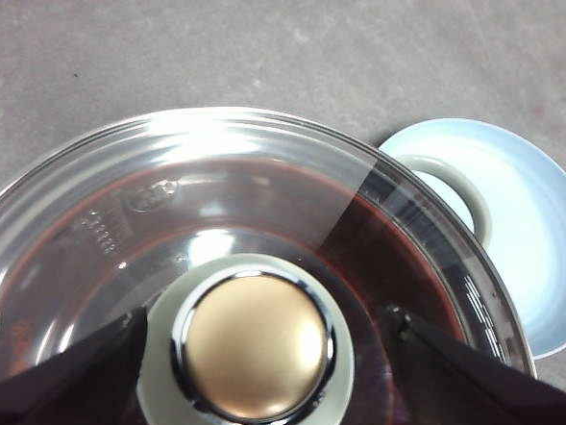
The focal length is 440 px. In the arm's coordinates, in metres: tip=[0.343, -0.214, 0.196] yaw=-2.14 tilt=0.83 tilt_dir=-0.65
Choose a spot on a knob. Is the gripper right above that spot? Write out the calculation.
Knob: pixel (256, 349)
Where the gripper would land: (265, 319)
Offset right in the picture ~ -0.004 m
Offset up in the picture ~ -0.011 m
Picture right, in the arm's axes = (cos(yaw), sin(yaw)) = (cos(-2.14), sin(-2.14)) = (-0.539, -0.842)
Picture up, in the arm's axes = (-sin(yaw), cos(yaw)) = (0.842, -0.539)
Move = offset right * picture right + offset up * picture up = -0.004 * (-0.539, -0.842) + (-0.011) * (0.842, -0.539) = (-0.007, 0.009) m
Goal = tip + move = (0.343, -0.214) + (-0.007, 0.009) = (0.336, -0.205) m
Length of the move = sqrt((-0.007)**2 + 0.009**2) = 0.011 m
Lined up (within 0.02 m)? 0.011 < 0.02, so yes
